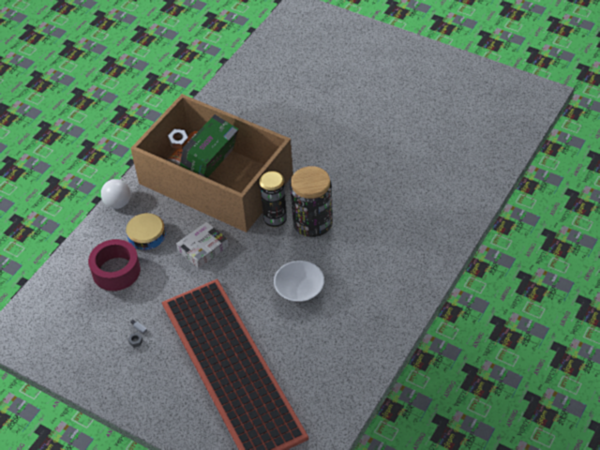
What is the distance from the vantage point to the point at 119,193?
8.396 feet

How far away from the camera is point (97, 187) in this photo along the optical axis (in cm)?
359.5

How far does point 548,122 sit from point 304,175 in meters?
0.66

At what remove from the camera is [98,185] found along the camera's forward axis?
3.60m

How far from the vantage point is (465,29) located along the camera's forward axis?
13.116ft

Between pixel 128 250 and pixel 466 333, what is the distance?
113.0cm

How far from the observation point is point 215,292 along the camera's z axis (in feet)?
7.94

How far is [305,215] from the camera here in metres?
2.46

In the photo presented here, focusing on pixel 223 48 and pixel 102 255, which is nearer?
pixel 102 255

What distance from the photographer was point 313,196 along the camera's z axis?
2420mm

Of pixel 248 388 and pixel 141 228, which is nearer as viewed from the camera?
pixel 248 388

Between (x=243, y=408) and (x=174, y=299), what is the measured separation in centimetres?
31.1

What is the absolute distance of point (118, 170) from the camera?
3640 mm

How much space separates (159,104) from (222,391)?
1753 millimetres

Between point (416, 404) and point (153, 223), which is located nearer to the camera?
point (153, 223)

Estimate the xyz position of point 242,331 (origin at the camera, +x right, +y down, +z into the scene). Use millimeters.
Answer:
(-119, 220, 2354)

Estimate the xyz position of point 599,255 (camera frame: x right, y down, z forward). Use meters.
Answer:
(0.877, 0.089, 3.339)

